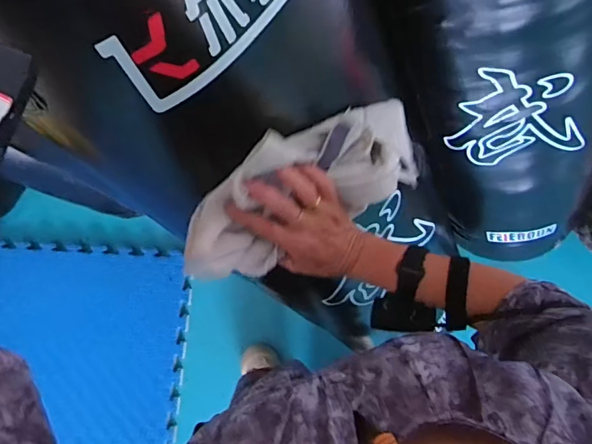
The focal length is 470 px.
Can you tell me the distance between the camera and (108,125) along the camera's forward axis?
0.475m

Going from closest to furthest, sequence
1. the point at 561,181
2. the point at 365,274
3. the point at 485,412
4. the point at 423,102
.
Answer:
the point at 485,412
the point at 365,274
the point at 423,102
the point at 561,181

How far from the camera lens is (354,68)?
543mm

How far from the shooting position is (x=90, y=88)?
0.450 m

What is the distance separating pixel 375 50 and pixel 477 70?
203 millimetres

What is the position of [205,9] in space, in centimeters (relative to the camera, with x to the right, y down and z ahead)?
(-6.4, -15.1, 33.6)

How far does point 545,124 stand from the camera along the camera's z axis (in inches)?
31.89

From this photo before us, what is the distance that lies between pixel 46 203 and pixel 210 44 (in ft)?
4.631

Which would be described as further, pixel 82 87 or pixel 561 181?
pixel 561 181

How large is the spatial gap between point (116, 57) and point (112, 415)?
139.0 centimetres

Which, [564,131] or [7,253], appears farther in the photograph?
[7,253]

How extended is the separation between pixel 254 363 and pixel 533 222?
34.28 inches

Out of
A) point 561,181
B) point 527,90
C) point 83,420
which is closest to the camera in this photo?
point 527,90

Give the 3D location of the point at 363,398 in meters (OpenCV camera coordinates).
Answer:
(0.045, 0.116, 0.304)

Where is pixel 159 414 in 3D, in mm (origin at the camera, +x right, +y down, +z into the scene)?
(-407, 577, 1431)

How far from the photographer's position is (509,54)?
67.5cm

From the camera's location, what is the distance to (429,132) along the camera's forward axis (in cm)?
89.1

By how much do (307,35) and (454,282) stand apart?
291 mm

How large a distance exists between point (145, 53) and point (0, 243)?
1498 mm

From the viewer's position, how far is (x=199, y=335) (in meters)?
1.481

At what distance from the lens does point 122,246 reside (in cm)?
154.2

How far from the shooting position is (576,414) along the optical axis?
0.871 feet

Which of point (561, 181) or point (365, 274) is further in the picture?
point (561, 181)
